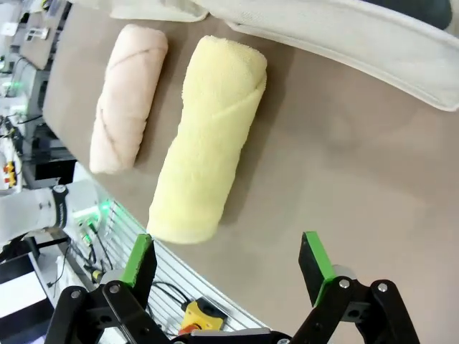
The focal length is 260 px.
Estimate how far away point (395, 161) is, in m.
0.210
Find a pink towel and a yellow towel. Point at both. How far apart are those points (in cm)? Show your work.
Pink towel: at (139, 51), depth: about 29.2 cm
Yellow towel: at (225, 79), depth: about 22.3 cm
Gap in the image plane: about 13.2 cm
Depth gap = 29.2 - 22.3 = 6.9 cm
Straight-line distance = sqrt(gap in the image plane^2 + depth gap^2) = sqrt(13.2^2 + 6.9^2) = 14.9 cm
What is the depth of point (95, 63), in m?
0.456
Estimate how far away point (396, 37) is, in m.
0.115
